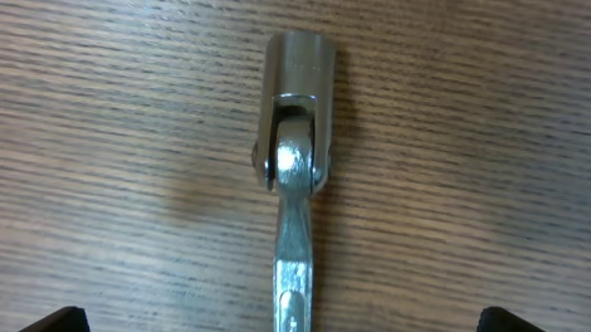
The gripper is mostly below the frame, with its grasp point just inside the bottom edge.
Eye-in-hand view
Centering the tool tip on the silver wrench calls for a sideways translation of 0.002 meters to the right.
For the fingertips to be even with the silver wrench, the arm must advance 0.006 meters.
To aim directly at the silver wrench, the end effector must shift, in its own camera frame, up.
